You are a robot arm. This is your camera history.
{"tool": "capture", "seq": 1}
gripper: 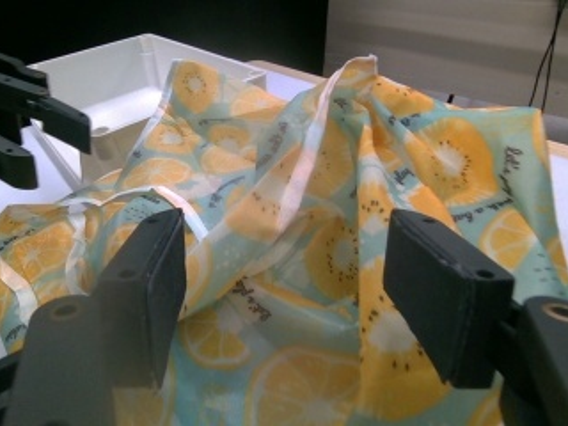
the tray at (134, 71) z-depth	22.8 inches
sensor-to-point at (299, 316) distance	5.6 inches
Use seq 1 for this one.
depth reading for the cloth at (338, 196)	6.9 inches
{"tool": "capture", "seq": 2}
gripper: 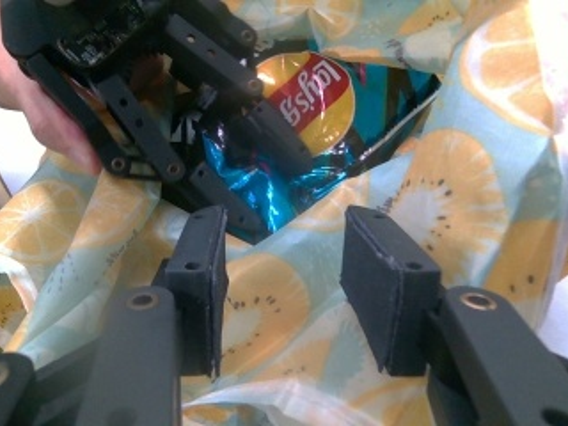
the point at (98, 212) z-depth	6.1 inches
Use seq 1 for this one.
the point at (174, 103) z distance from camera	12.1 inches
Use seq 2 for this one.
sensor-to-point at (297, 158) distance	7.2 inches
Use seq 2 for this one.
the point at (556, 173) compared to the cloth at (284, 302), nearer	the point at (556, 173)
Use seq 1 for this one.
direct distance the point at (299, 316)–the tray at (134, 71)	22.0 inches
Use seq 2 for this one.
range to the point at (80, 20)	5.5 inches
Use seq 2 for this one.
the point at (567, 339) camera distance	6.7 inches
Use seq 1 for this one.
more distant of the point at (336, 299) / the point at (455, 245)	the point at (336, 299)
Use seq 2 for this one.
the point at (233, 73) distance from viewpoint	6.4 inches
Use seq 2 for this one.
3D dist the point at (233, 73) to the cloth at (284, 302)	3.8 inches
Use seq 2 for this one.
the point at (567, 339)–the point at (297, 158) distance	5.4 inches
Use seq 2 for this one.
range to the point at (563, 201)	3.4 inches
